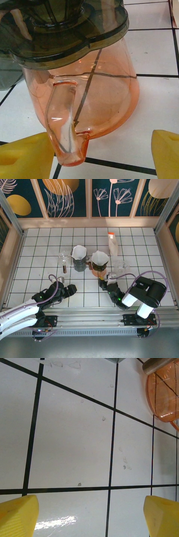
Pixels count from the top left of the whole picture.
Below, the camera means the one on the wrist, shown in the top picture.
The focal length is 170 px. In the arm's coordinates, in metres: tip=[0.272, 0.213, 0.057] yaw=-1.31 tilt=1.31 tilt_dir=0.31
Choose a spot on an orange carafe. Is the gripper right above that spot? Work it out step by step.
Orange carafe: at (107, 93)
Going straight down, the gripper lands at: (113, 172)
Gap right in the image ≈ -0.001 m
Gap up in the image ≈ 0.078 m
Image right, in the arm's axes = (cos(yaw), sin(yaw)) = (cos(-1.31), sin(-1.31)) = (0.258, -0.966)
Image up, in the arm's axes = (-sin(yaw), cos(yaw)) = (0.966, 0.258)
Move = gap right × image right + gap up × image up = -0.001 × (0.258, -0.966) + 0.078 × (0.966, 0.258) = (0.075, 0.021) m
Target = tip + move = (0.272, 0.213) + (0.075, 0.021) = (0.347, 0.234) m
Length of the move = √(0.075² + 0.021²) = 0.078 m
Lined up (within 0.02 m)? 0.078 ≥ 0.02, so no
